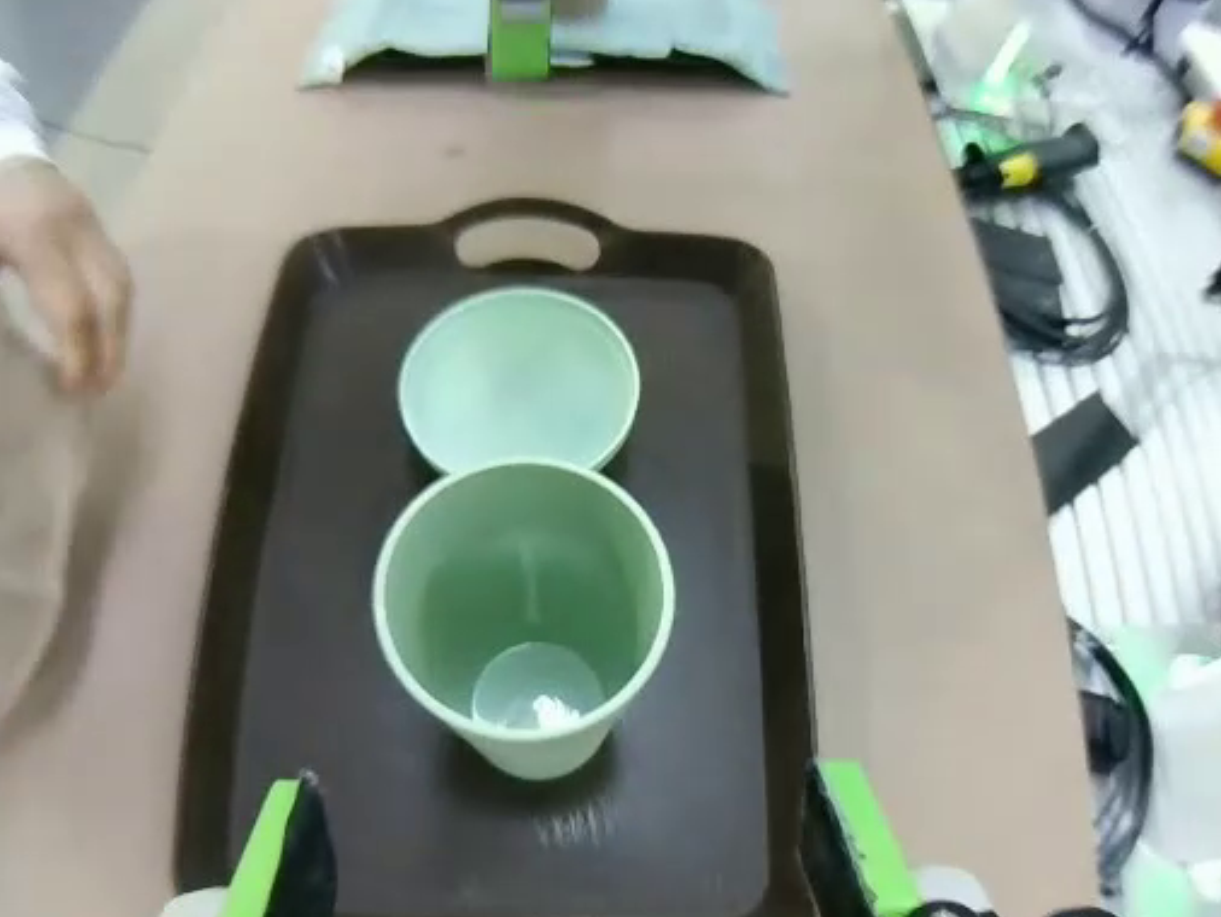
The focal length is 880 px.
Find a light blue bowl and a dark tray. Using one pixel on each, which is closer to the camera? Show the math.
Light blue bowl: pixel (515, 370), depth ≈ 42.6 cm
Dark tray: pixel (664, 845), depth ≈ 38.0 cm
Depths: 38.0 < 42.6
Closer: dark tray
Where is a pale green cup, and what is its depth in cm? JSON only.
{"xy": [520, 575], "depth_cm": 33.8}
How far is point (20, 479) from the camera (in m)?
0.334
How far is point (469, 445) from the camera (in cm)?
41.3
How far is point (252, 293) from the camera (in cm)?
49.3
